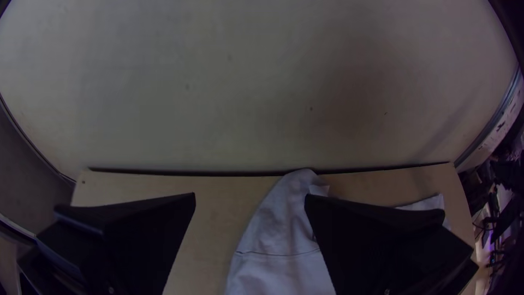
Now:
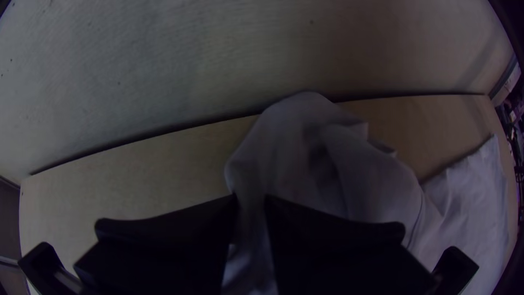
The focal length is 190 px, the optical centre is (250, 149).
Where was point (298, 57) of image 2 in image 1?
[304, 158]
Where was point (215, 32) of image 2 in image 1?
[277, 148]
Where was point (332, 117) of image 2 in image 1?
[312, 185]
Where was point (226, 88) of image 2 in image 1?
[271, 165]
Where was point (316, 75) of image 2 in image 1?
[310, 165]
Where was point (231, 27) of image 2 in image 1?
[283, 147]
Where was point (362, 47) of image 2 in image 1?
[333, 155]
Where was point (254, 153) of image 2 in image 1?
[281, 195]
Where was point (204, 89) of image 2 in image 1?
[262, 164]
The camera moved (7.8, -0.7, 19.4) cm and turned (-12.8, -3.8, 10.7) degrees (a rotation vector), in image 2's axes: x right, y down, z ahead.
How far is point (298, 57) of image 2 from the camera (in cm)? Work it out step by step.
Same point in image 1: (304, 158)
Lens distortion: too large to triangulate
Estimated depth: about 12.7 cm
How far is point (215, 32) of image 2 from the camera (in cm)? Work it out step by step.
Same point in image 1: (277, 148)
Lens distortion: too large to triangulate
Estimated depth: about 9.8 cm
